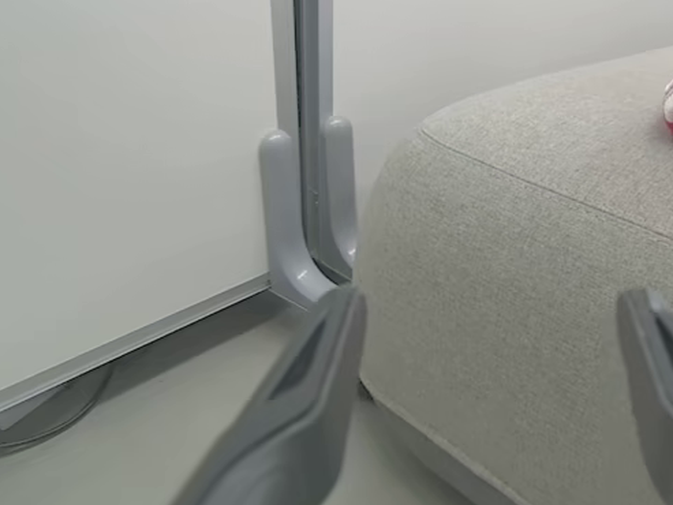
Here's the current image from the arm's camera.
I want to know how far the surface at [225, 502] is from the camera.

7.3 centimetres.

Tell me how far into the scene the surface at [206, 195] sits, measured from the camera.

68.7 centimetres.

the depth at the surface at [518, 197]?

38.7 centimetres.

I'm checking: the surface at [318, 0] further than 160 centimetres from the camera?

No.

